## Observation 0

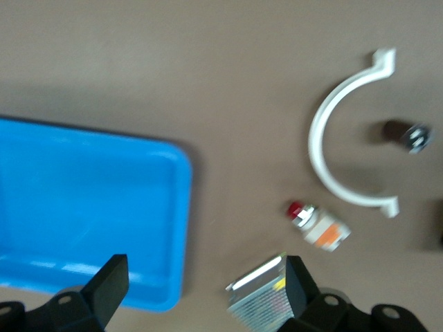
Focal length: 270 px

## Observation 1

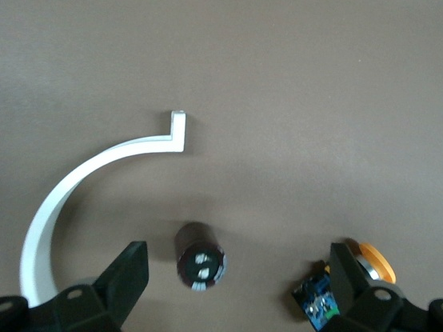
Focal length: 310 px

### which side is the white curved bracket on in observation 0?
right

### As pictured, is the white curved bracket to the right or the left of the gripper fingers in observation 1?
left

